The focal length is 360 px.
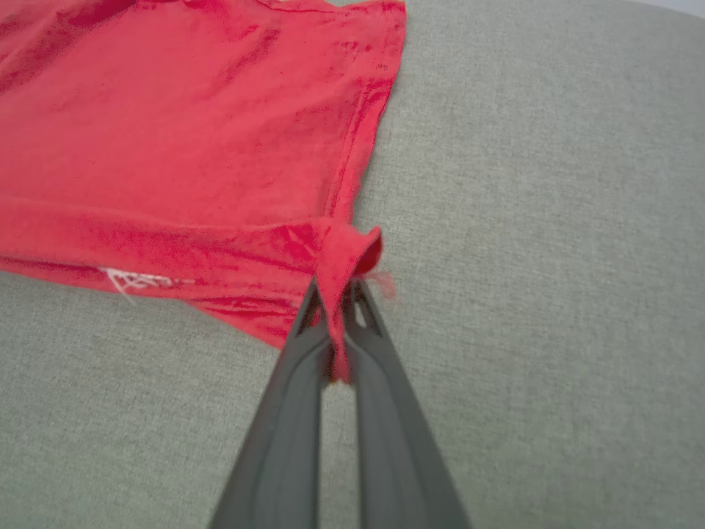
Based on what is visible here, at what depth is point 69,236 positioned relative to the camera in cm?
18.8

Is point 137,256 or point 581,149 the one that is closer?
point 137,256

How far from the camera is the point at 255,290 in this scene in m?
0.180

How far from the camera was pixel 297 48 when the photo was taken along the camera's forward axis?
25.0cm

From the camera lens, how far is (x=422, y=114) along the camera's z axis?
0.234 metres

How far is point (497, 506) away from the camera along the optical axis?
0.519ft

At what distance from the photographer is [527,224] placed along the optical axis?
0.204 m

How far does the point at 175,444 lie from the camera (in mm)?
163

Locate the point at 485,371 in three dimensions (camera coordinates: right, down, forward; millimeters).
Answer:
(63, 51, 176)

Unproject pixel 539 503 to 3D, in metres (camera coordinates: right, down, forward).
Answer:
(0.082, 0.105, 0.159)

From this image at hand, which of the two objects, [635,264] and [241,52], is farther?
[241,52]

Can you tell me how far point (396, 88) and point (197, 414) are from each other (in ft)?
0.753

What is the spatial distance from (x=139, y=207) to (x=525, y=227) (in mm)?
216

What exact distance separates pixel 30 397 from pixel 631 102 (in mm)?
408

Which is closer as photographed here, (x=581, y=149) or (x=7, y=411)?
(x=7, y=411)

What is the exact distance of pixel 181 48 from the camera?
0.816 feet

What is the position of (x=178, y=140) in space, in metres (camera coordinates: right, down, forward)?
(-0.107, -0.077, 0.215)

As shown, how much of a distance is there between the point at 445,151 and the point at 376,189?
0.052m

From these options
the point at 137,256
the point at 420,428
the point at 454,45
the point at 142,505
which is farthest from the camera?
the point at 454,45

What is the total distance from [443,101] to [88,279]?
0.242 metres

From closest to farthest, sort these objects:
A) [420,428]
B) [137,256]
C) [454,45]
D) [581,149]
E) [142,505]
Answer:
[420,428], [142,505], [137,256], [581,149], [454,45]

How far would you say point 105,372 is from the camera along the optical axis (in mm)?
172

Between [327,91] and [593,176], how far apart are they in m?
0.172
